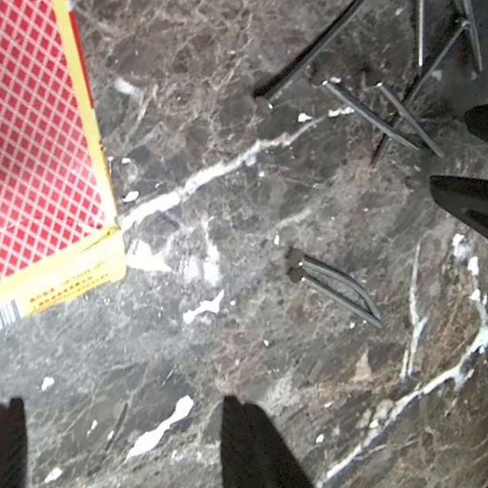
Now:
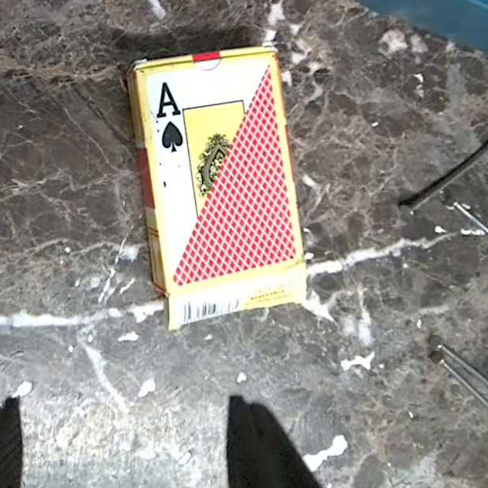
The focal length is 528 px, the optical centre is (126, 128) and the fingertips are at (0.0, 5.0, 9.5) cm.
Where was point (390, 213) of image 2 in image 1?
[243, 110]
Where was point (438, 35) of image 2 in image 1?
out of view
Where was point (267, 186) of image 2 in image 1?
[47, 124]
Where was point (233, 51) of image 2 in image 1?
out of view
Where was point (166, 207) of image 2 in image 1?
out of view
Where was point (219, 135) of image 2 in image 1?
out of view
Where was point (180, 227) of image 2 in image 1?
out of view
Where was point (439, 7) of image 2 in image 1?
out of view
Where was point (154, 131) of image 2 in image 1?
out of view
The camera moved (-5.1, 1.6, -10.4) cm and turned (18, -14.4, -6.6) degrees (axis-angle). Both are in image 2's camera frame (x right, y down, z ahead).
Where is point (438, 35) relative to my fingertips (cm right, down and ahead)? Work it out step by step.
Match in image 1: out of view, so can't triangulate
Estimated depth ≈ 27.7 cm
Right of the camera ≈ 16.4 cm
Down from the camera ≈ -4.6 cm
Offset = (right, down, depth) - fingertips = (16.4, -4.6, 27.7) - (0.0, 5.0, 9.5) = (16.4, -9.6, 18.2) cm
Between the fingers? no
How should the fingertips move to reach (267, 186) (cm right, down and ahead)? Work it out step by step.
Match in image 1: (47, 124)
Lens distortion: small
Corrected for the turn = (47, 124) rotated by (-18, 14.4, 6.6) degrees = (172, 293)
Parallax in y = 293 - 186 = 107 px
Pixels from centre = 293 - 128 = 165 px
Depth = (focal length × move down - pixels from centre × move ahead) / parallax = (528 × 1.6 - 165 × (-10.4)) / 107 = (844.8 - (-1716)) / 107 = 2560.8 / 107 = 23.9 cm
Right of the camera ≈ 6.4 cm
Down from the camera ≈ 2.4 cm
Offset = (right, down, depth) - fingertips = (6.4, 2.4, 23.9) - (0.0, 5.0, 9.5) = (6.4, -2.6, 14.4) cm
Between the fingers? no
